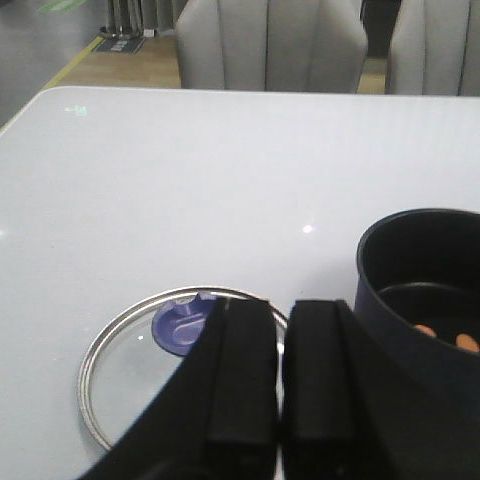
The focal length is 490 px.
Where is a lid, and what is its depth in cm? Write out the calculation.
Position in the image: (134, 355)
Endpoints: (81, 413), (209, 286)
Size in the image = √((209 - 81)² + (413 - 286)²) = 180 px
Real size ≈ 15.1 cm
Depth = focal length × real size / size in the image = 490 × 15.1 / 180 = 41.1 cm
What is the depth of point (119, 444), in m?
0.066
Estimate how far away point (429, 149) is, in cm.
74.2
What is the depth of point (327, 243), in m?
0.525
